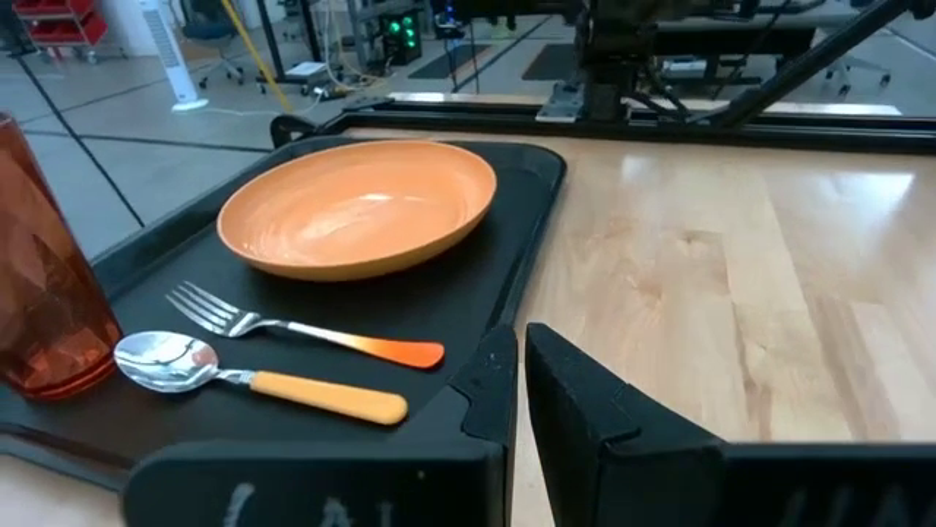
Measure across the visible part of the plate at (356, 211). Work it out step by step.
Actual span ≈ 24.5 cm
Edges: (221, 239), (496, 183)
Span in pixels = √((496 - 221)² + (239 - 183)²) = 281 px
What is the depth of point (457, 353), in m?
0.314
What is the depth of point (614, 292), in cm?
35.5
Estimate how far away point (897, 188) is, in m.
0.451
